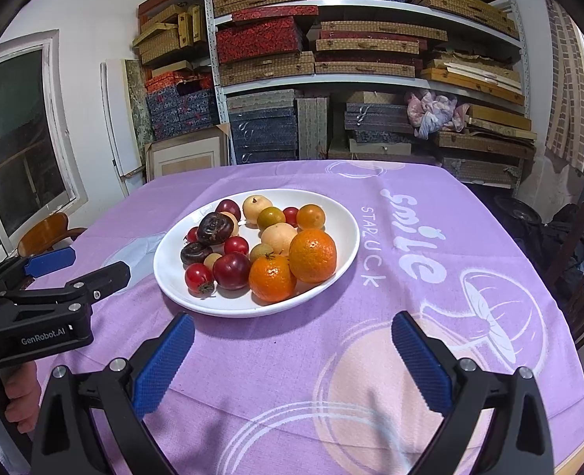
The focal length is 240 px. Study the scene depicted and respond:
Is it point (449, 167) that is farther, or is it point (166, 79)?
point (166, 79)

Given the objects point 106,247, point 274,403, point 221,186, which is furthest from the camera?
point 221,186

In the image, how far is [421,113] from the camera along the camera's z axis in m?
1.01

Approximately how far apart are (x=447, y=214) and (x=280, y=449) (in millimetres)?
420

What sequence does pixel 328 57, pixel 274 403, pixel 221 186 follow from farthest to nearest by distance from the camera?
pixel 328 57 > pixel 221 186 > pixel 274 403

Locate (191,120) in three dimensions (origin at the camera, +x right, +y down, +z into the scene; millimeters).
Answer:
(-662, -777, 1357)

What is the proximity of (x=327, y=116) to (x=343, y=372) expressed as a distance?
4.324ft

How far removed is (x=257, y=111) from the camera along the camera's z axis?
124.3 centimetres

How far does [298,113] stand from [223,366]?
1.32 metres

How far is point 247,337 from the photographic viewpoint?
20.9cm

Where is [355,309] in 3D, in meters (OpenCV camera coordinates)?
(0.063, 0.071, 0.224)

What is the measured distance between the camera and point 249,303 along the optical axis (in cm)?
23.2

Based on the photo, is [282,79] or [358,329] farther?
[282,79]

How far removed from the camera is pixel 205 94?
1.25m

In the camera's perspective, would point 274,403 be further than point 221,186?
No

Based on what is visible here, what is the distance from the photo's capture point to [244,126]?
1.30m

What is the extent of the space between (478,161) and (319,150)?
939 millimetres

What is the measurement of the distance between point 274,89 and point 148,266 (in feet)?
4.13

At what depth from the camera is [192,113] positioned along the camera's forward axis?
1329 millimetres

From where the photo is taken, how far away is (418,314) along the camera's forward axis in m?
0.20

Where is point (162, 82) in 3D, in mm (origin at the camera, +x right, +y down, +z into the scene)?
(-900, -1089, 1242)

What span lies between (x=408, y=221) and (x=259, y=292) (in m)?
0.27

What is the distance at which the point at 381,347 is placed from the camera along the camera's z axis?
185 mm
